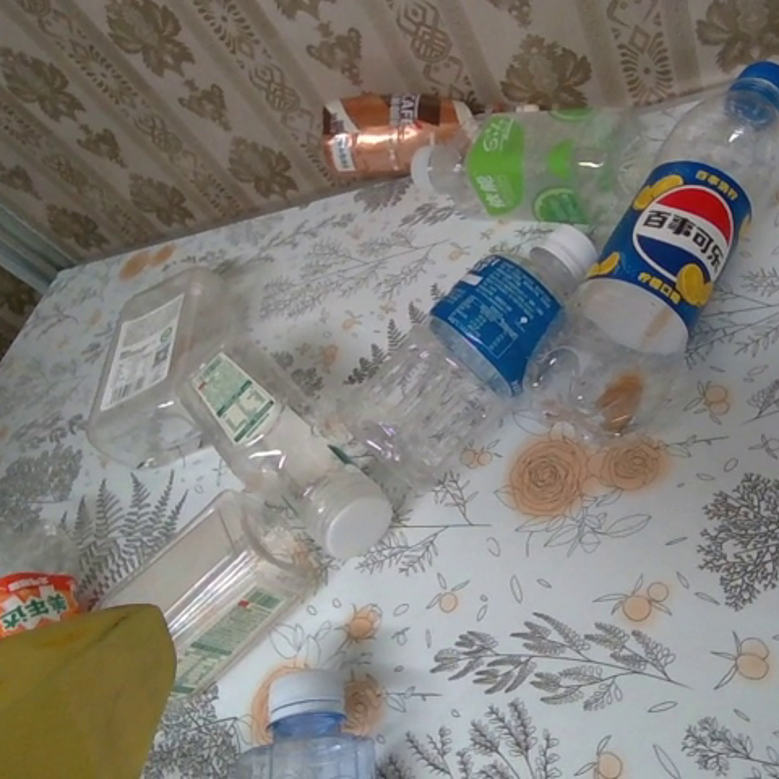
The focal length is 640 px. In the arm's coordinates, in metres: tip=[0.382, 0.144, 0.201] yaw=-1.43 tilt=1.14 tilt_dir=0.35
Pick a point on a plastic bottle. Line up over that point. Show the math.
Plastic bottle: at (604, 377)
Where the gripper would land: (695, 767)
Error right in the picture ≈ 0.002 m
Error up in the picture ≈ 0.137 m
Picture right, in the arm's axes = (cos(yaw), sin(yaw)) = (cos(-1.43), sin(-1.43)) = (0.140, -0.990)
Picture up, in the arm's axes = (-sin(yaw), cos(yaw)) = (0.990, 0.140)
Move = error right × picture right + error up × picture up = 0.002 × (0.140, -0.990) + 0.137 × (0.990, 0.140) = (0.136, 0.017) m
Target = tip + move = (0.382, 0.144) + (0.136, 0.017) = (0.518, 0.161) m
Distance to move = √(0.136² + 0.017²) = 0.137 m
Already lined up (within 0.02 m)? 0.137 ≥ 0.02, so no
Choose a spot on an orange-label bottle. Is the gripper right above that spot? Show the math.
Orange-label bottle: at (12, 604)
Where the gripper would land: (695, 767)
Error right in the picture ≈ -0.351 m
Error up in the picture ≈ 0.097 m
Picture right, in the arm's axes = (cos(yaw), sin(yaw)) = (cos(-1.43), sin(-1.43)) = (0.140, -0.990)
Picture up, in the arm's axes = (-sin(yaw), cos(yaw)) = (0.990, 0.140)
Move = error right × picture right + error up × picture up = -0.351 × (0.140, -0.990) + 0.097 × (0.990, 0.140) = (0.047, 0.361) m
Target = tip + move = (0.382, 0.144) + (0.047, 0.361) = (0.429, 0.505) m
Distance to move = √(0.047² + 0.361²) = 0.364 m
Lined up (within 0.02 m)? 0.364 ≥ 0.02, so no
